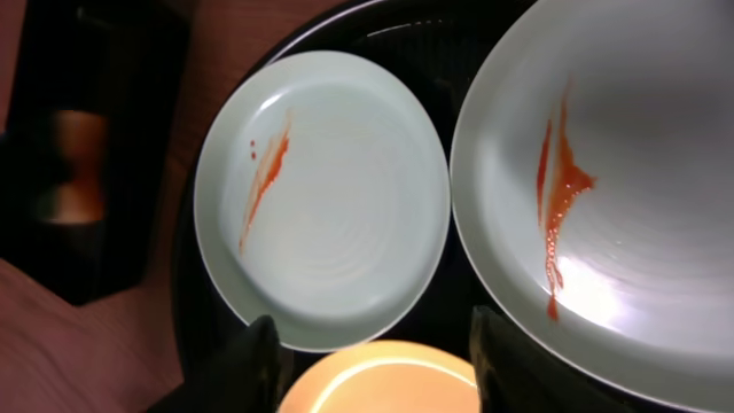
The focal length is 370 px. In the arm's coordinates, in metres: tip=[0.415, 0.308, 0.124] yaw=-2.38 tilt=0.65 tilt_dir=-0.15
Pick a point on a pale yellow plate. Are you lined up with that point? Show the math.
Pale yellow plate: at (379, 384)
Where the gripper would land if it went straight down: (459, 282)
Error right in the picture ≈ -0.049 m
Error up in the picture ≈ -0.064 m
Picture right, in the arm's axes = (cos(yaw), sin(yaw)) = (cos(-2.38), sin(-2.38)) = (-0.724, -0.690)
Picture up, in the arm's axes = (-sin(yaw), cos(yaw)) = (0.690, -0.724)
Move = error right × picture right + error up × picture up = -0.049 × (-0.724, -0.690) + (-0.064) × (0.690, -0.724) = (-0.009, 0.080) m
Goal = tip + move = (0.415, 0.308) + (-0.009, 0.080) = (0.406, 0.388) m
Length of the move = √((-0.009)² + 0.080²) = 0.081 m
Lined up (within 0.02 m)? 0.081 ≥ 0.02, so no
